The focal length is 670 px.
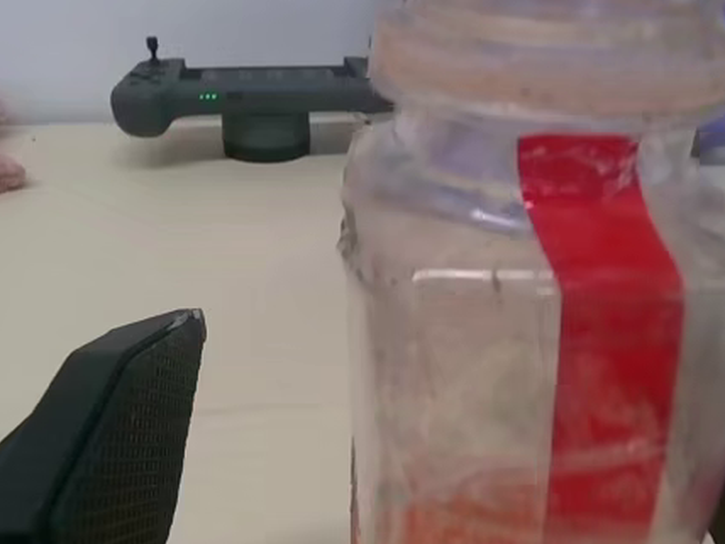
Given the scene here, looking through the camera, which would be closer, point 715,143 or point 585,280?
point 585,280

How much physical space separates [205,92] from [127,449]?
1.295ft

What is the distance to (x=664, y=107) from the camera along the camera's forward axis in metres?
0.07

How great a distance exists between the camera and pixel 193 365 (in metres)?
0.10

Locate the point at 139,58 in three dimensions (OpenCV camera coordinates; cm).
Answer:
(-17.5, -16.9, 52.9)

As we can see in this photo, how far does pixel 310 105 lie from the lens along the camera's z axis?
454mm

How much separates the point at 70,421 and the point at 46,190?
15.67 inches

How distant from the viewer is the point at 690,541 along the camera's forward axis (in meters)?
0.07

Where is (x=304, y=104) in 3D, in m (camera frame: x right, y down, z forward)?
(-0.039, -0.113, 0.452)

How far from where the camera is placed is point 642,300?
0.197ft

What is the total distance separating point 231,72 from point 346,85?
9.2 centimetres

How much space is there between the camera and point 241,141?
0.46 m

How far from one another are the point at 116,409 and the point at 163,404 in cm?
1.5

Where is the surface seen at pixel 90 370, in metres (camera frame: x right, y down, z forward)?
(-0.029, 0.011, 0.073)

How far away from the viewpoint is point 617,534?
6.8cm

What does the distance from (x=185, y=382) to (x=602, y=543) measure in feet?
0.19

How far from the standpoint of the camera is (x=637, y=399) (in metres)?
0.06

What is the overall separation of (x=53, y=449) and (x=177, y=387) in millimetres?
28

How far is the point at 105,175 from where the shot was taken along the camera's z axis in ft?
1.45

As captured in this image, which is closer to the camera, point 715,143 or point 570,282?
point 570,282
